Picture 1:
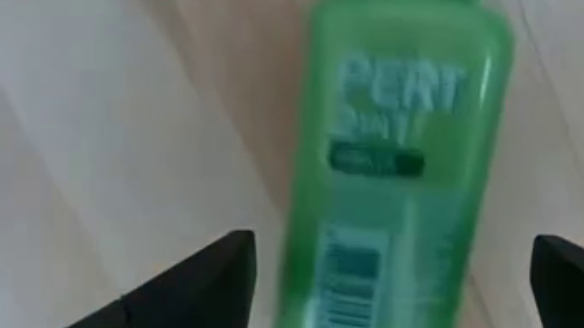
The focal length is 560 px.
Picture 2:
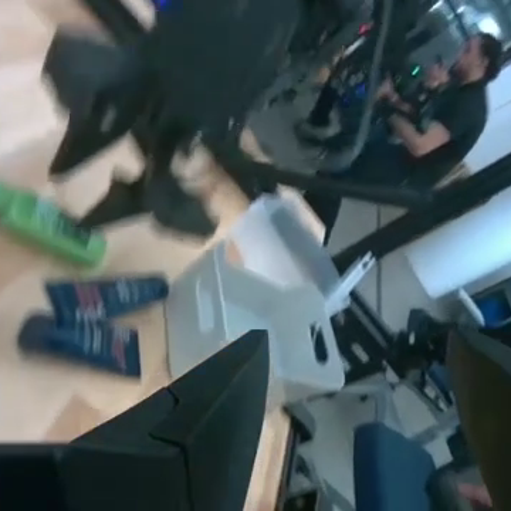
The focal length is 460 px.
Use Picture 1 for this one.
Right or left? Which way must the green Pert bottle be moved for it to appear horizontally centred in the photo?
left

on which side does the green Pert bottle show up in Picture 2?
left

